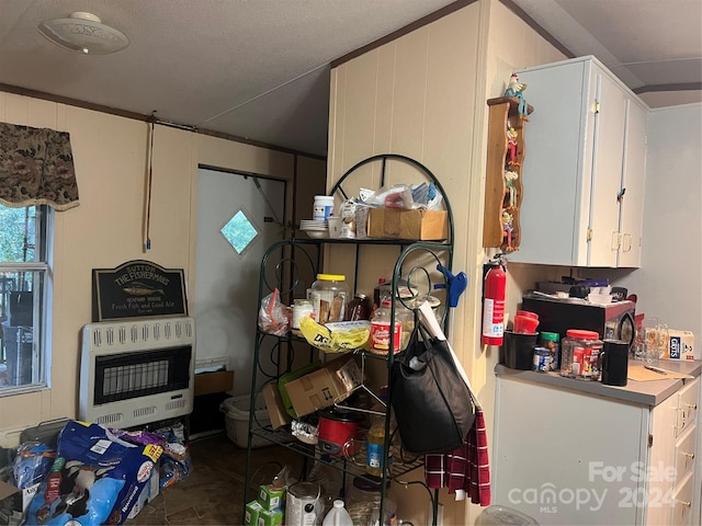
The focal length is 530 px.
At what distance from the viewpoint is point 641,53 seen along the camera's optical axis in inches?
96.5

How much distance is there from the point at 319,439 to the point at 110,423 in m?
1.44

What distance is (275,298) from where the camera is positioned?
2.13m

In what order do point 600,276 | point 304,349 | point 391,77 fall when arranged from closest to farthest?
point 391,77
point 600,276
point 304,349

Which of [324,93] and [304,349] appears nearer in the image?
[324,93]

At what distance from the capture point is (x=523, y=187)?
2.03 m

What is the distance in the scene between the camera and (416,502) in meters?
2.10

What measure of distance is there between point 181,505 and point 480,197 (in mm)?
2023

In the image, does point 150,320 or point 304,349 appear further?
point 304,349

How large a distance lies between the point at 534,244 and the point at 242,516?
179 centimetres

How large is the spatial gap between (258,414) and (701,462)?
2395mm

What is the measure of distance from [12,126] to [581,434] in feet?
9.37

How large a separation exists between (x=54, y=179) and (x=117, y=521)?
167 centimetres

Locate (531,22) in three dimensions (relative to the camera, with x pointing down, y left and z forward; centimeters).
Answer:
(-98, -73, 215)

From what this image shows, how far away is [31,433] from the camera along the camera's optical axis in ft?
8.50

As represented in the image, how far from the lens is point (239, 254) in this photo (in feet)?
12.0

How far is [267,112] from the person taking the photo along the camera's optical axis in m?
3.07

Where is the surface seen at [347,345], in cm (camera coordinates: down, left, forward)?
(28, 1, 181)

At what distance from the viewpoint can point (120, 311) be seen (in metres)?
2.97

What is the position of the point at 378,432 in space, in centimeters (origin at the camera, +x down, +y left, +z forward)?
(61, -10, 191)

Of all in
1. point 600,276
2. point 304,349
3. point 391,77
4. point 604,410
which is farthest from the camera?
point 304,349

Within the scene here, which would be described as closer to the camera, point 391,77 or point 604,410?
point 604,410

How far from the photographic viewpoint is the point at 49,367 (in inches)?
108
